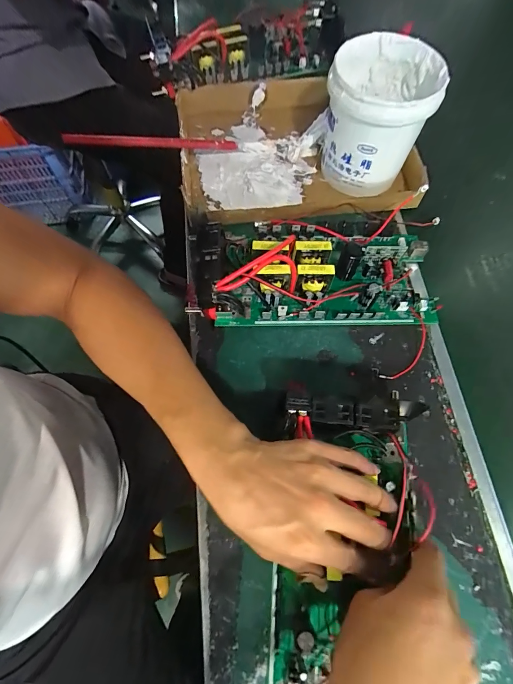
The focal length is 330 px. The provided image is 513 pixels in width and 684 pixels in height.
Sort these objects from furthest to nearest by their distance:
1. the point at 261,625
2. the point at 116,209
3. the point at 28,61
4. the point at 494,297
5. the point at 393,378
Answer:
the point at 116,209 → the point at 494,297 → the point at 28,61 → the point at 393,378 → the point at 261,625

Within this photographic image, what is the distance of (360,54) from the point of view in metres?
0.419

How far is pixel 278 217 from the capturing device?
43.4 cm

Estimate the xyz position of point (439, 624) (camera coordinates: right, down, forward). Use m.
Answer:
(0.109, 0.169, 0.175)

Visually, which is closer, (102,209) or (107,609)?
(107,609)

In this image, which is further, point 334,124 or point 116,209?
point 116,209

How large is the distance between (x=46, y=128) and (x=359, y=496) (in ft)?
3.509

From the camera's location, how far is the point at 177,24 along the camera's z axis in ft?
2.219

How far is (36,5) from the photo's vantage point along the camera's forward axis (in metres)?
0.704

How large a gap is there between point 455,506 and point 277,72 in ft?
2.232

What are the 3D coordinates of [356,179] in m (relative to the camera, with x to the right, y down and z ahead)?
(0.130, -0.205, 0.444)

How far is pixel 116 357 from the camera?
299mm

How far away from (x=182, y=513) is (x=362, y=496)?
0.825 m

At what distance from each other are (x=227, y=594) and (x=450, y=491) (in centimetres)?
23.2

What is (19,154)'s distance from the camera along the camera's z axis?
1158mm

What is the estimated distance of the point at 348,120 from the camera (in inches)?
15.02

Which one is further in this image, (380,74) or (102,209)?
(102,209)

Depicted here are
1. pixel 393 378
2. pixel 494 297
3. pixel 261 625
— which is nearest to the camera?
pixel 261 625

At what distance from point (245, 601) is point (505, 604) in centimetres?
22.7

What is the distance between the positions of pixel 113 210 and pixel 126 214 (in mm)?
50

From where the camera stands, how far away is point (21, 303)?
0.871 feet

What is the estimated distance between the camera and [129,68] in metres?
0.903

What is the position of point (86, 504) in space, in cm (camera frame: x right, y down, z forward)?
(-18.2, 17.6, 33.6)
